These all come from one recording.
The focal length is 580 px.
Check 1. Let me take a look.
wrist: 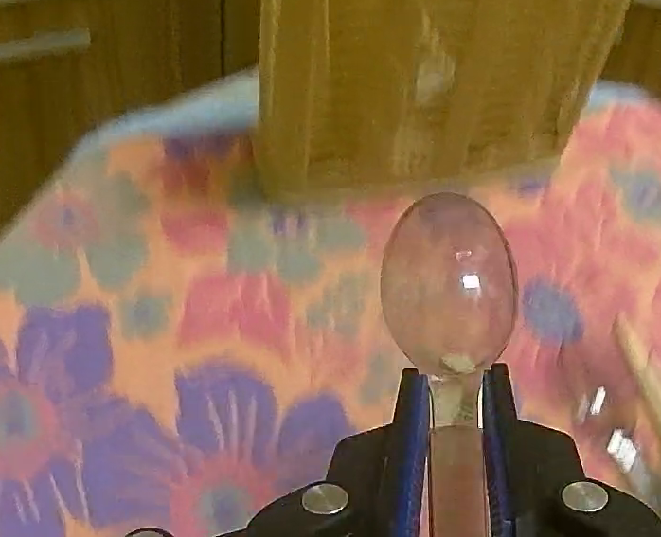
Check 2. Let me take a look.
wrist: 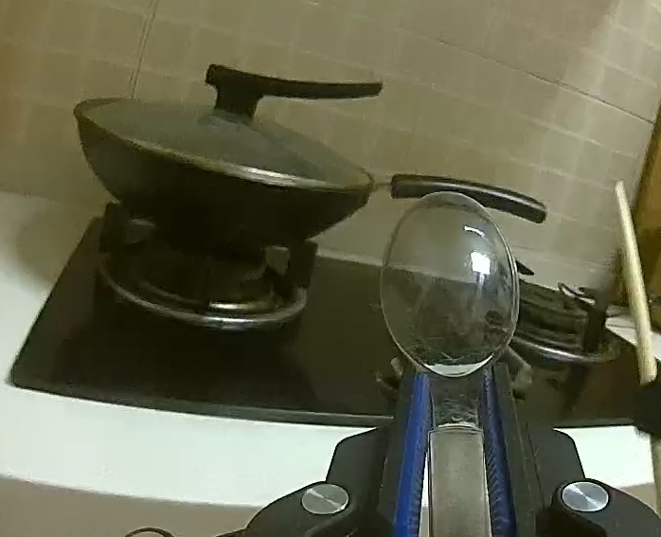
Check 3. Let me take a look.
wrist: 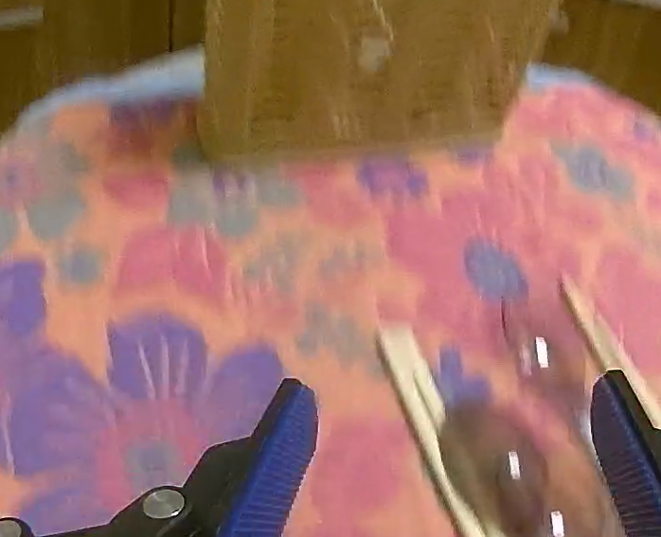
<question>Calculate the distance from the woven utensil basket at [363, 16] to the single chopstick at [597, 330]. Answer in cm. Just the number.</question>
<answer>18</answer>
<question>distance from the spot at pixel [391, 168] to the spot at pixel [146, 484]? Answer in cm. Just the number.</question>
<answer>21</answer>
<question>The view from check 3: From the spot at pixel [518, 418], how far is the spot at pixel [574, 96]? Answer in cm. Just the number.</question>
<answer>31</answer>
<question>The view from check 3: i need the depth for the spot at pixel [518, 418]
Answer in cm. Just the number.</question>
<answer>21</answer>
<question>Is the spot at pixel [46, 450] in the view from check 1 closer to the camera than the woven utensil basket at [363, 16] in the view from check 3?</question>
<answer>Yep.</answer>
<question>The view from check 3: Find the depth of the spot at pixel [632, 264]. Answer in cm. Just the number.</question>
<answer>28</answer>
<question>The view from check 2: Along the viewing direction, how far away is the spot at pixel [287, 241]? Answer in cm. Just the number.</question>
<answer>55</answer>
